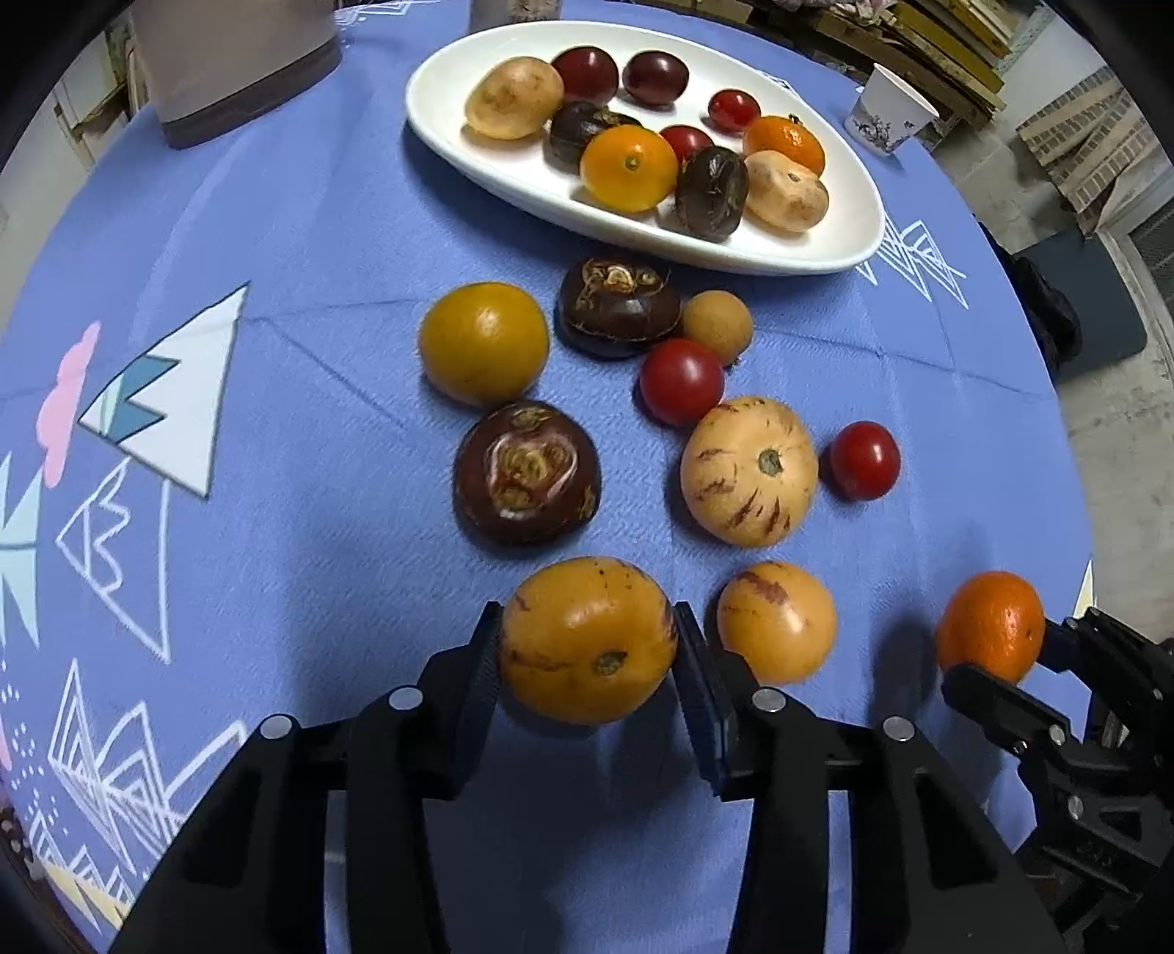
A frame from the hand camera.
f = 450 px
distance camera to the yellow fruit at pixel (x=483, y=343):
4.3 in
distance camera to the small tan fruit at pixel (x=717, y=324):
5.4 in
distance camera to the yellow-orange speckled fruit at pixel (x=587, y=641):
3.6 in
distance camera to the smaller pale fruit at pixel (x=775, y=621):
4.6 in
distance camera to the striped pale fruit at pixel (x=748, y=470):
4.7 in
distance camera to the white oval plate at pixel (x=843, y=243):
6.6 in
